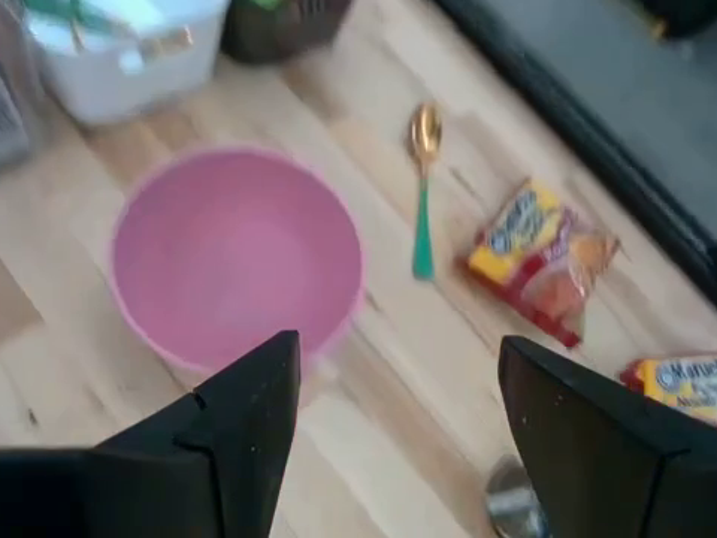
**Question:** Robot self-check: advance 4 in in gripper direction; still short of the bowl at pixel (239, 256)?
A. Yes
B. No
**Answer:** A. Yes

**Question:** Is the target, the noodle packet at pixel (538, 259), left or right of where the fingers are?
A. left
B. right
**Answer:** B. right

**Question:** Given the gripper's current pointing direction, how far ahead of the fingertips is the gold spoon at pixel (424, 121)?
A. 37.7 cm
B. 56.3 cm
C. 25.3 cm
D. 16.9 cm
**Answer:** A. 37.7 cm

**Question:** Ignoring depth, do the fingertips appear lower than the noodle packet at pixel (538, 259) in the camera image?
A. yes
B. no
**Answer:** A. yes

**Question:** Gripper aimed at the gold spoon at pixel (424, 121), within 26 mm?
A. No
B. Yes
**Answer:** A. No

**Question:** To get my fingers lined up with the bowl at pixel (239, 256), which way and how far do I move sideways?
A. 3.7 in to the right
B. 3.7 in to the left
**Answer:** B. 3.7 in to the left

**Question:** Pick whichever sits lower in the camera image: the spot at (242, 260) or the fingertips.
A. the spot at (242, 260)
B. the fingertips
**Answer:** B. the fingertips

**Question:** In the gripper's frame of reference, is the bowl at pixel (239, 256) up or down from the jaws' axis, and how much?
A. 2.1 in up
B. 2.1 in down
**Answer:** B. 2.1 in down

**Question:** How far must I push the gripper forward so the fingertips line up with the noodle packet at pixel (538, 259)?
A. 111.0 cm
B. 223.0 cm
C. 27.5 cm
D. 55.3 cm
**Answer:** C. 27.5 cm

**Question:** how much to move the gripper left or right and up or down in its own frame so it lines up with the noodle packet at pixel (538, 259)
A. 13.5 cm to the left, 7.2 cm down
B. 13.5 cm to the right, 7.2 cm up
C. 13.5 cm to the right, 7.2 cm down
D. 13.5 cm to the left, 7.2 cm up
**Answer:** C. 13.5 cm to the right, 7.2 cm down

